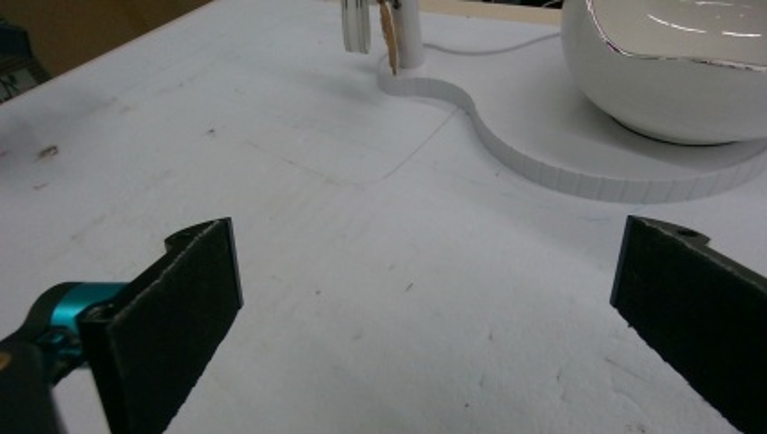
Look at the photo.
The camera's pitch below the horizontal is 46°.
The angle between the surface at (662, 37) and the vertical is 57°.
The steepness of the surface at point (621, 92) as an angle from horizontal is 71°.
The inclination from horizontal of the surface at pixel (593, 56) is 82°.
